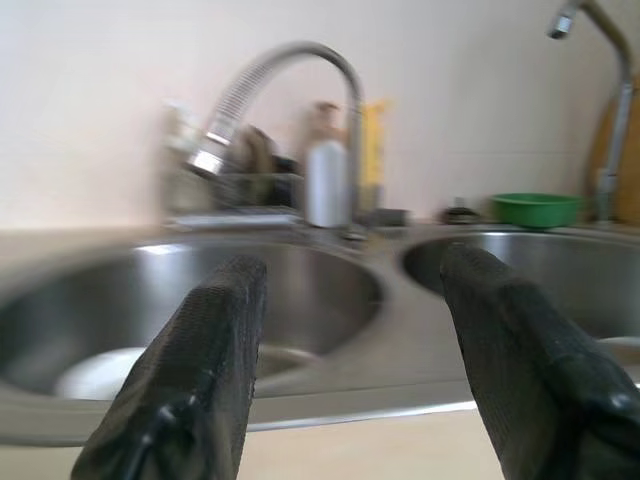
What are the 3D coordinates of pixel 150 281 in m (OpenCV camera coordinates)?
(-0.206, 0.056, 0.489)

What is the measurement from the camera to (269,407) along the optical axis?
0.182 m

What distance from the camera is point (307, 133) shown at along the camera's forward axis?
2.031 feet

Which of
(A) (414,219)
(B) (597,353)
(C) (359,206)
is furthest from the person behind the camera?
(A) (414,219)

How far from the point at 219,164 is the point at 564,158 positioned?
742mm

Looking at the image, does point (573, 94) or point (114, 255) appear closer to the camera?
point (114, 255)

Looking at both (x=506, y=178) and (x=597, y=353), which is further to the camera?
(x=506, y=178)

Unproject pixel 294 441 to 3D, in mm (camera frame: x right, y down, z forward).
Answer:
(-10, 82, 161)

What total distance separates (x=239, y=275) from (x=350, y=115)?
470 millimetres

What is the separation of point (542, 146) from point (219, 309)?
0.893 metres

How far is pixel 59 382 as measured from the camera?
38.3 cm

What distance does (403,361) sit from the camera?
235mm

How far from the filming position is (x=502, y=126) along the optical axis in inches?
30.81

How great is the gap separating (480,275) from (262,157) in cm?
48.1

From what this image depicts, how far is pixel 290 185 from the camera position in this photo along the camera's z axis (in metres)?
0.577

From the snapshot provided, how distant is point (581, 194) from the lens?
0.831m

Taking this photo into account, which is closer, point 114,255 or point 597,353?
point 597,353

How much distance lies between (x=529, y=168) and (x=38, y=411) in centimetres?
86.0

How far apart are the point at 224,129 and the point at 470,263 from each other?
0.340 metres

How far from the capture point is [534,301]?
0.069m

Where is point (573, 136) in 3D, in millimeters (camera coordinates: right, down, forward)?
(510, -199, 814)

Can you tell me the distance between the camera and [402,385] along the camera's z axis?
8.15 inches

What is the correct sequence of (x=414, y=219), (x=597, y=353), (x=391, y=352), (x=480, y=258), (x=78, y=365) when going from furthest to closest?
1. (x=414, y=219)
2. (x=78, y=365)
3. (x=391, y=352)
4. (x=480, y=258)
5. (x=597, y=353)
